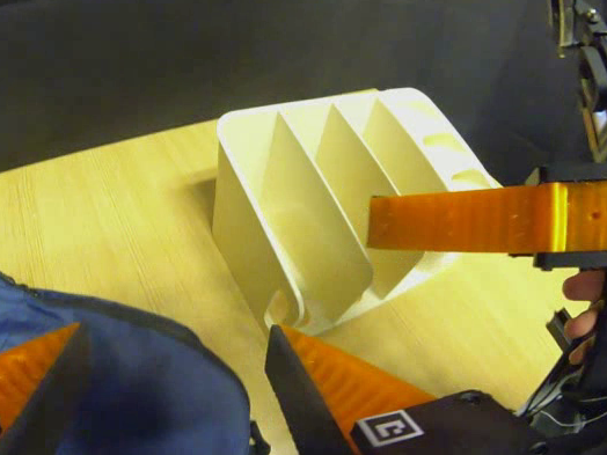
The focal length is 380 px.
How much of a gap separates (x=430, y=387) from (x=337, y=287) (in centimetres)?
22.0

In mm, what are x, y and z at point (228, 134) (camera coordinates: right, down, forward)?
(-81, -118, 397)

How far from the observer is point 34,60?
317 millimetres

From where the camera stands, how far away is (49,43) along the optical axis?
31.1 centimetres

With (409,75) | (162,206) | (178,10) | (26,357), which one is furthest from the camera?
(409,75)

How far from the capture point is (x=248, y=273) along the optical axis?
0.411 meters

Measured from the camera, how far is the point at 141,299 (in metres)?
0.412

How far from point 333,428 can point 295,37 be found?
0.615 meters

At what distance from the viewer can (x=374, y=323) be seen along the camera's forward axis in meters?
0.477

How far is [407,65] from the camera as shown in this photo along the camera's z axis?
84.3 cm

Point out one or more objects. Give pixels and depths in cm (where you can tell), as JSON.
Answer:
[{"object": "stiff bookshelf", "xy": [314, 203], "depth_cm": 41.3}, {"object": "table", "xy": [118, 214], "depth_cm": 47.5}, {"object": "blue schoolbag", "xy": [129, 411]}]

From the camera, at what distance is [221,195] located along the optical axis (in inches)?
16.73

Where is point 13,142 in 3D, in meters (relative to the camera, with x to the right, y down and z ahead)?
(-0.420, -0.138, 0.408)

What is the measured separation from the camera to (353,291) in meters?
0.396

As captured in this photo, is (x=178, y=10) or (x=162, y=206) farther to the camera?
(x=162, y=206)

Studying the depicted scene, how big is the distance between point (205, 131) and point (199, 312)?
1.245 ft

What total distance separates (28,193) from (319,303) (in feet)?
1.516

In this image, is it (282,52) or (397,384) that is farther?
(282,52)
